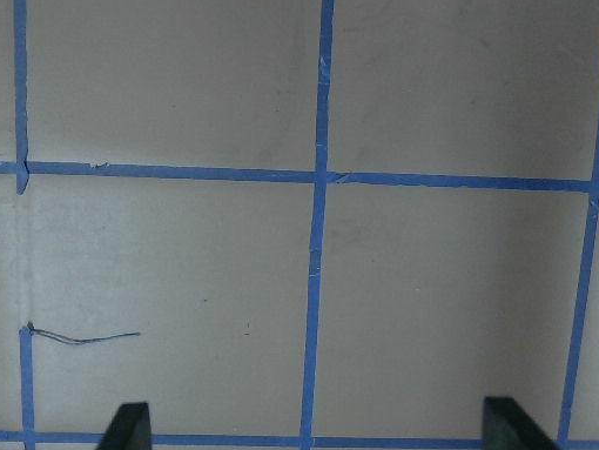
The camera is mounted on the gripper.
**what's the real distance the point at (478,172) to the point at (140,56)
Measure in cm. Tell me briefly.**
Best guess: 29.7 cm.

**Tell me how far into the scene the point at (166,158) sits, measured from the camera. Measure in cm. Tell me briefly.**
Roughly 44.8 cm.

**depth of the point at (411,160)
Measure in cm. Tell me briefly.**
It's about 46.6 cm away.

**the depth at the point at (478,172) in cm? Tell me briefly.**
Estimated at 47.2 cm.

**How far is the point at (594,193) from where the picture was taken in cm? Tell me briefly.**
Roughly 48.4 cm.

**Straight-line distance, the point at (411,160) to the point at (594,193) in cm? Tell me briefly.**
Estimated: 16.4 cm.

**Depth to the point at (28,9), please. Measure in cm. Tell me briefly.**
Maybe 41.9 cm.

